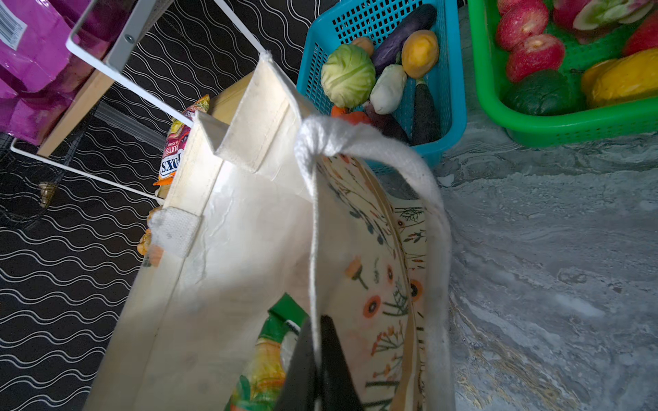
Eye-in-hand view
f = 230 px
camera to pixel (510, 322) longer than camera to pixel (537, 122)? Answer yes or no.
Yes.
camera to pixel (587, 52) longer than camera to pixel (174, 19)? Answer yes or no.
No.
camera to pixel (587, 68) longer than camera to pixel (112, 38)? Answer yes or no.
Yes.
What's the camera depth reading for pixel (448, 94), in centimetres?
29.4
